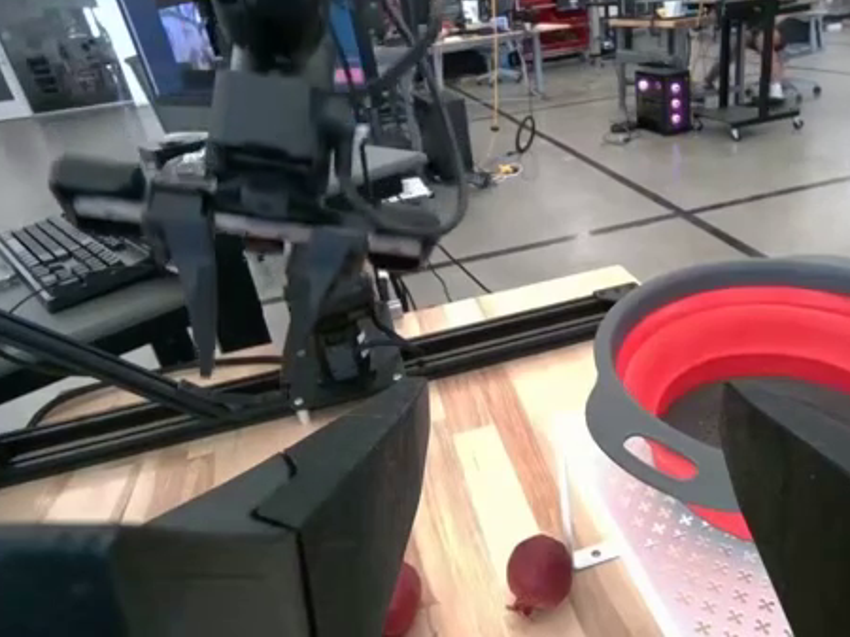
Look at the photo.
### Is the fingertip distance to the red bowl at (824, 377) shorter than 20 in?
yes

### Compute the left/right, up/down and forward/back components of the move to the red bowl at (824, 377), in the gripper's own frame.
right by 7.1 in, then down by 4.9 in, then forward by 9.5 in

